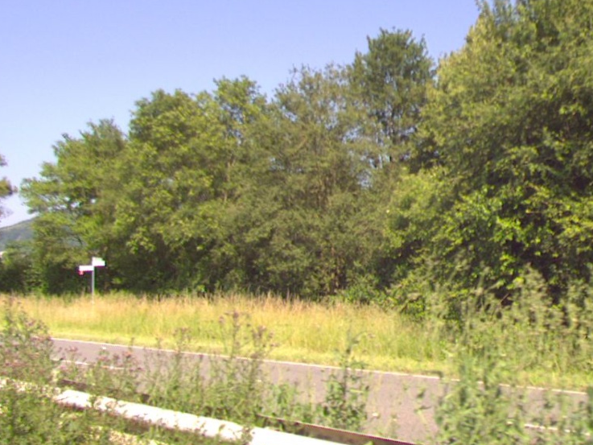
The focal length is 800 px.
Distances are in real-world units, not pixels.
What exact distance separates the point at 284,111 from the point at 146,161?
32.8 ft

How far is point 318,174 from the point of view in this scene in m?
36.6

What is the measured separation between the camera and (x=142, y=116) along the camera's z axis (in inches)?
1733

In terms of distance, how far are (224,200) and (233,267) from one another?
14.4 feet

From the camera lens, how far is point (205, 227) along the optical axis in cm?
4013

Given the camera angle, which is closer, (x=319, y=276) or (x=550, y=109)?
(x=550, y=109)

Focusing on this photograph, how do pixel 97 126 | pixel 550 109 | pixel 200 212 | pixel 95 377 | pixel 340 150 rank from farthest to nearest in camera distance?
1. pixel 97 126
2. pixel 200 212
3. pixel 340 150
4. pixel 550 109
5. pixel 95 377

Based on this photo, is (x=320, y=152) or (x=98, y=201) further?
(x=98, y=201)

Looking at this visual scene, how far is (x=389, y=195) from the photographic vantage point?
117 feet

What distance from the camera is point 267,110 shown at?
127ft

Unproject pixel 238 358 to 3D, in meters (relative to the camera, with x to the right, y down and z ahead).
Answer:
(-1.31, 3.07, 18.90)

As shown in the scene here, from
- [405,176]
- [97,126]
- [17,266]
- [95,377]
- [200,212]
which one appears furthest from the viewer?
[17,266]

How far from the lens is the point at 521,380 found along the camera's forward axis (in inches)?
518

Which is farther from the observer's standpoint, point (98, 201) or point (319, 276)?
point (98, 201)

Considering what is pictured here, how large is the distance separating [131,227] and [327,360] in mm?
28659

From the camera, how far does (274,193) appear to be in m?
36.4

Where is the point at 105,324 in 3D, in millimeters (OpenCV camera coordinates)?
(-6331, 3391, 28232)

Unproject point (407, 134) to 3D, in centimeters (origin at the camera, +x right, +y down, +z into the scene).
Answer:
(551, -417, 3929)

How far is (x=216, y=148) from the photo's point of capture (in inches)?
1664

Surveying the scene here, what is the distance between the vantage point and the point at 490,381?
13.5m

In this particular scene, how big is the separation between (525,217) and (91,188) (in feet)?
127

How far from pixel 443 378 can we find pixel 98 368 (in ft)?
21.3

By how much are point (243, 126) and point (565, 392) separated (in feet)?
94.1
